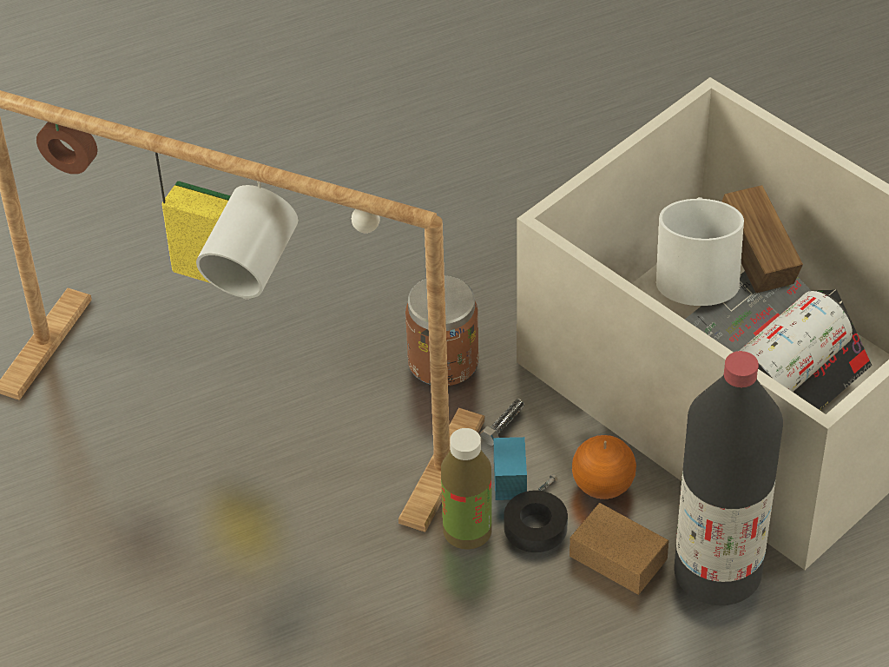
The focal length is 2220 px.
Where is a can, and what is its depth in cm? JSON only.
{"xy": [801, 339], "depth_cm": 219.9}
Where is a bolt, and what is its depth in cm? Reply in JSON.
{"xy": [501, 422], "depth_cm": 233.9}
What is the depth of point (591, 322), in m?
2.256
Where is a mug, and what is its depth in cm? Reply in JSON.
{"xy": [247, 241], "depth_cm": 207.7}
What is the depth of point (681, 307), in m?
2.459
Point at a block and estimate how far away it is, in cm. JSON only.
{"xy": [510, 467], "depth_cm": 226.4}
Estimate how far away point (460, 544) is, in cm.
224.0
